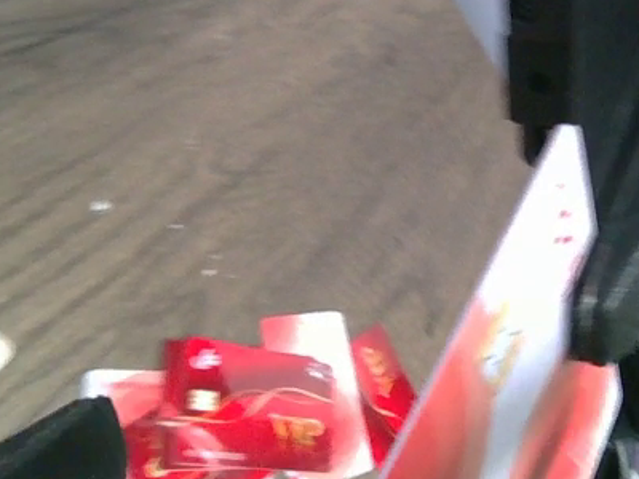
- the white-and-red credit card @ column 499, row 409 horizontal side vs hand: right
